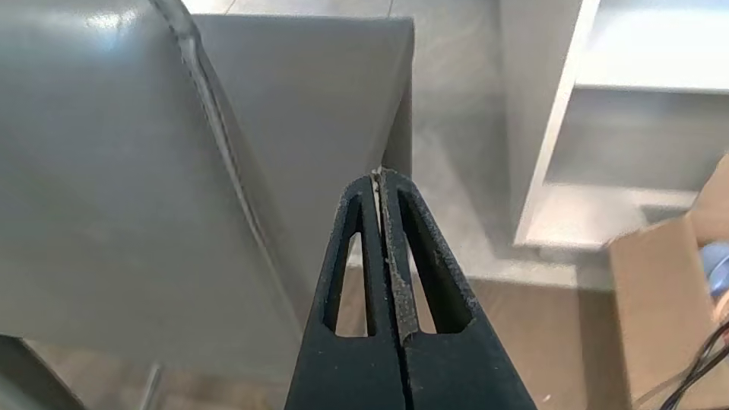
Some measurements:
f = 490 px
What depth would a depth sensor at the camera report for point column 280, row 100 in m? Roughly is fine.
0.45 metres
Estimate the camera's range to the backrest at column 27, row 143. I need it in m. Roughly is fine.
0.17 metres
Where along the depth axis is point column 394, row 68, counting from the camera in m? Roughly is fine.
0.48 metres
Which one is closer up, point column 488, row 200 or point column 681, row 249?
point column 681, row 249
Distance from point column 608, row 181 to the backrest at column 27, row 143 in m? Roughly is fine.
1.02 metres
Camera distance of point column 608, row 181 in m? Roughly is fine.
0.99 metres
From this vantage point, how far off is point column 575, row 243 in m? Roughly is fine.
0.90 metres
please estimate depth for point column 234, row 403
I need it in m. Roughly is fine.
0.84 metres
